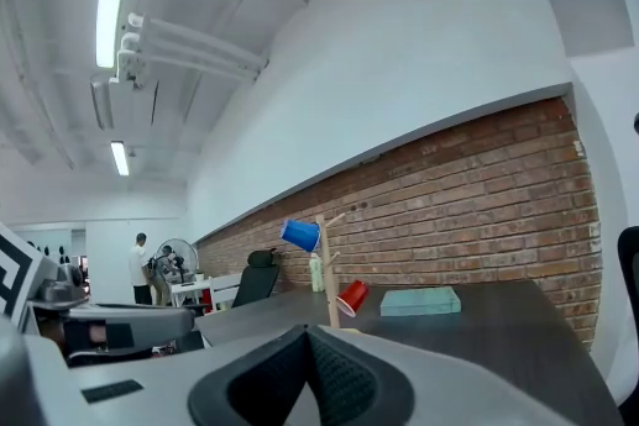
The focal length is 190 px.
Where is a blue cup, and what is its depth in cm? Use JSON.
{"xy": [302, 235], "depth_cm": 41.3}
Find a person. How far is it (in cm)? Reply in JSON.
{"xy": [139, 264], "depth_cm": 256.3}
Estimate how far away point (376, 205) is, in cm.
93.9
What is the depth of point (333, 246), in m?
1.166
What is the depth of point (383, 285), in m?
0.918
